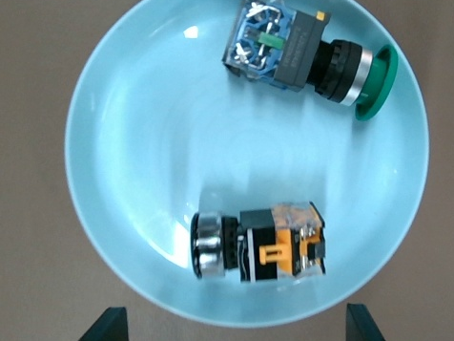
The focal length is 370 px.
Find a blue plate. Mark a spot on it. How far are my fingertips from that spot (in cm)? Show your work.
Where the fingertips would meet: pixel (239, 313), depth: about 16.4 cm
Blue plate: pixel (174, 138), depth: about 19.9 cm
Ahead = object depth - fingertip depth = 19.9 - 16.4 = 3.5 cm
Right of the fingertips: about -3.7 cm
Down from the fingertips: about -8.1 cm
Total distance = sqrt(ahead^2 + right^2 + down^2) = sqrt(3.5^2 + (-3.7)^2 + (-8.1)^2) = 9.6 cm
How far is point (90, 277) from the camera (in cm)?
21.3
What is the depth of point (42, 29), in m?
0.184
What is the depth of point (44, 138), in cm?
19.5
